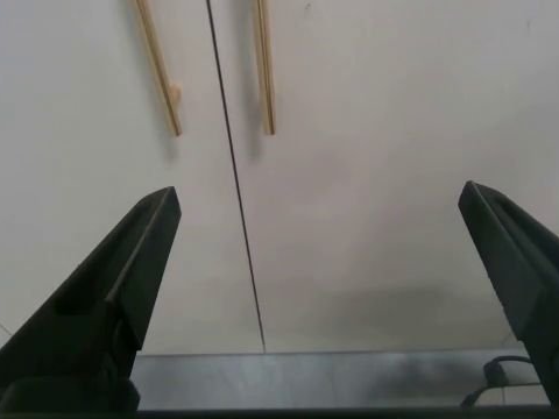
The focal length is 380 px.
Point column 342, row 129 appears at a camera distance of 34.4cm.
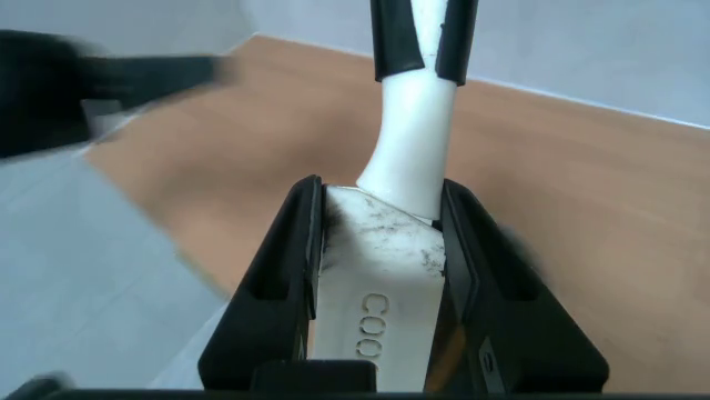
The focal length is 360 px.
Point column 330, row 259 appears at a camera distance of 12.7cm.
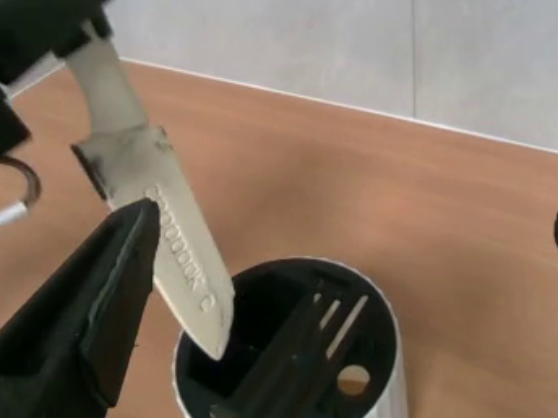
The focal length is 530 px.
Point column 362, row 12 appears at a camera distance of 75.8cm.
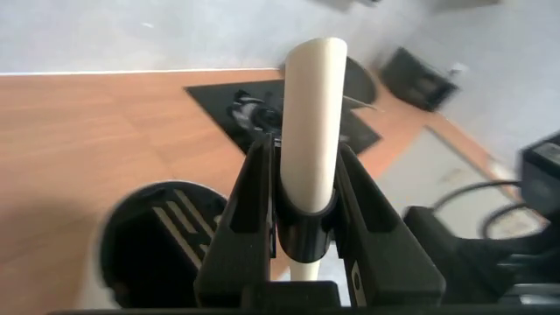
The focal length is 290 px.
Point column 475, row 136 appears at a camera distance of 146.6cm.
